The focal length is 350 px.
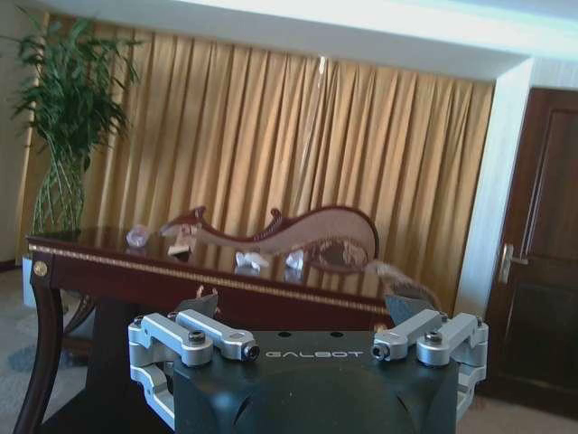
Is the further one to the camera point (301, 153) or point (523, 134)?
point (301, 153)

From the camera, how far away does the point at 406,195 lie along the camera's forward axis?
10.496ft

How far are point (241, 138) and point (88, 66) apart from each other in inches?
51.09

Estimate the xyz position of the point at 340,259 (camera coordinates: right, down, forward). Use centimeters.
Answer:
(36.9, 26.8, 237.5)

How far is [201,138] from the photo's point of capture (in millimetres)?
3219

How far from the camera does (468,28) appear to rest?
2.32 m

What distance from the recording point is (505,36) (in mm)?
2314

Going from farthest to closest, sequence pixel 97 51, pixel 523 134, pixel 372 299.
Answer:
pixel 97 51 > pixel 523 134 > pixel 372 299

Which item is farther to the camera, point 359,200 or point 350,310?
point 359,200

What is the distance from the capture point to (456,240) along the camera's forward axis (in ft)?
10.49

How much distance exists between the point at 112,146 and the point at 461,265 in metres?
3.35

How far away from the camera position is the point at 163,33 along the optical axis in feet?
10.38

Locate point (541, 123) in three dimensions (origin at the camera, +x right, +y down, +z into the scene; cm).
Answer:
(161.2, -60.2, 220.1)

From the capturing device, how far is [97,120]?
254.4 centimetres

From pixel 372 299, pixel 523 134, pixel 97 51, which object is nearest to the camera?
pixel 372 299

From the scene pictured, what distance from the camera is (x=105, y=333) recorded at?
1525 mm

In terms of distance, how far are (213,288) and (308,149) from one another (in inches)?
91.23

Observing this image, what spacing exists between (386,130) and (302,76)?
0.90m

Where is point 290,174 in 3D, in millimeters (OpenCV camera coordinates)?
(48, -401, 3214)

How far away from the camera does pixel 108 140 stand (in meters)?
3.23

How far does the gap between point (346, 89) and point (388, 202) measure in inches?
43.06

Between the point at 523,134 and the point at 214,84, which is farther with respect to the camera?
the point at 214,84

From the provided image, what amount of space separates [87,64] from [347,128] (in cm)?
215.1
